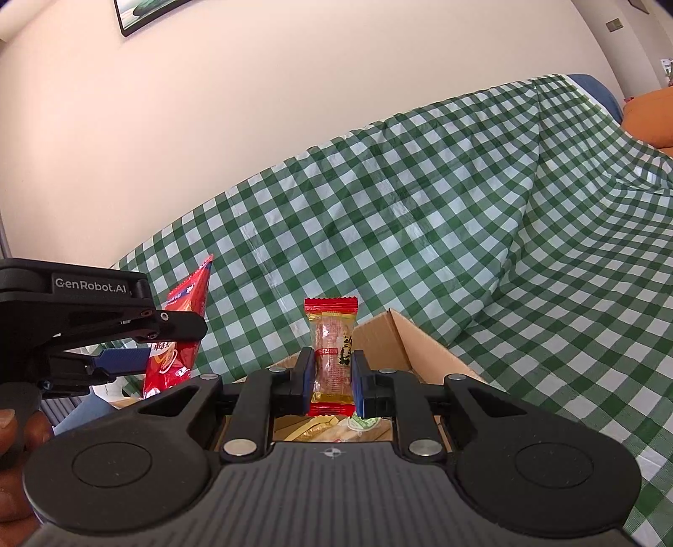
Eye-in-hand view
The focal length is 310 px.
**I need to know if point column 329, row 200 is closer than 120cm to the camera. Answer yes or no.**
Yes

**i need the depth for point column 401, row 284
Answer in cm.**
63.1cm

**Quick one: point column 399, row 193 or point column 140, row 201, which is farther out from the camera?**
Point column 140, row 201

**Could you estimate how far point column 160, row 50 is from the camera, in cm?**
68.7cm

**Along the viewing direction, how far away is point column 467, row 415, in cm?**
6.7cm

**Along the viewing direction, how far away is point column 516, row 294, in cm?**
52.4cm

